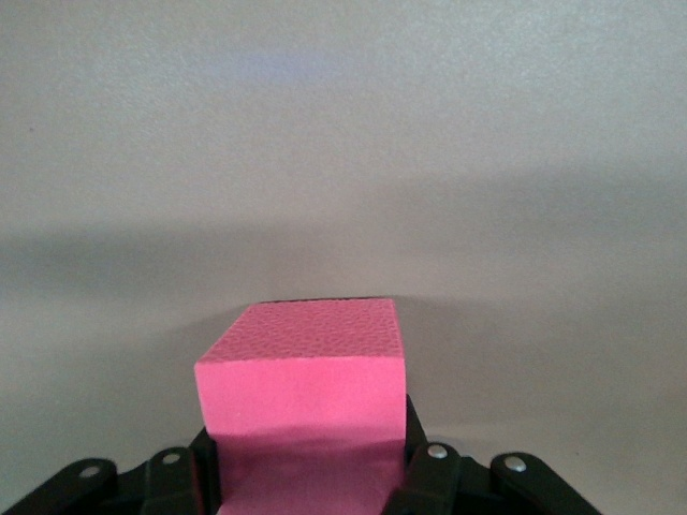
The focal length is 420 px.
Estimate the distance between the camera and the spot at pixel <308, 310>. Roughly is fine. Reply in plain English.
Roughly 155 mm.
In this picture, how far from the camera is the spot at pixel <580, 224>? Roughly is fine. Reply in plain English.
It's 169 mm away.
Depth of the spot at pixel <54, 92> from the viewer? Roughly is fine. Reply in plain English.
Roughly 154 mm from the viewpoint.
